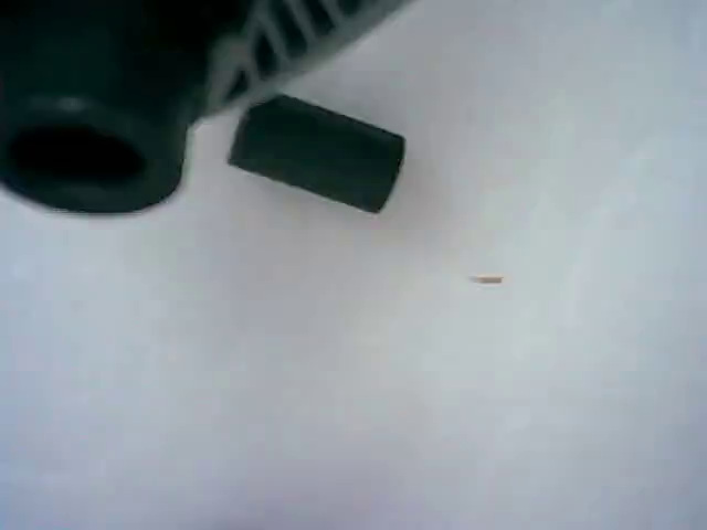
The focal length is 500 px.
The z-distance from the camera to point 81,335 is 24.6 cm.
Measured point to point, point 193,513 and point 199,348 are 7.4 cm apart.
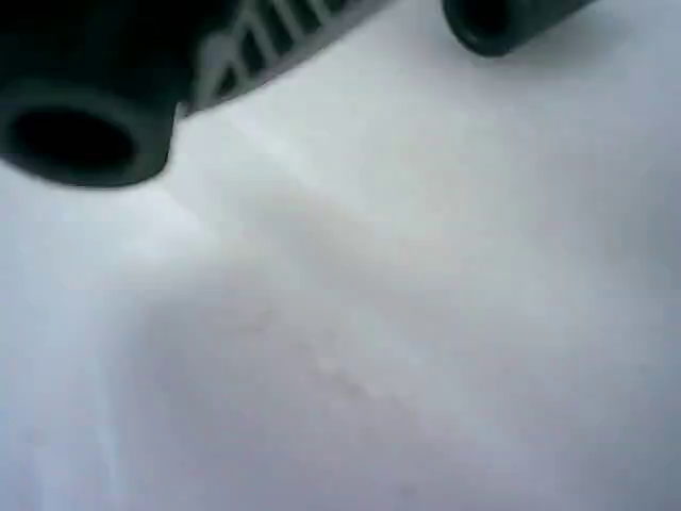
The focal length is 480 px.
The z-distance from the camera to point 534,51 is 13.4 cm.
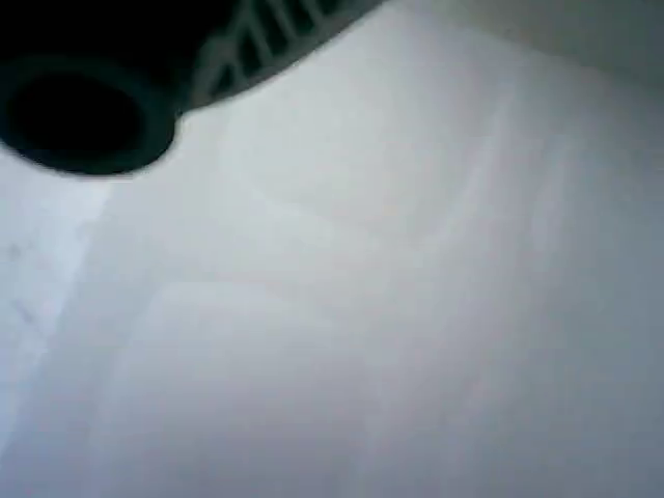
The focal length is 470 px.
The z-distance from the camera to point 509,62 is 23.6 cm.
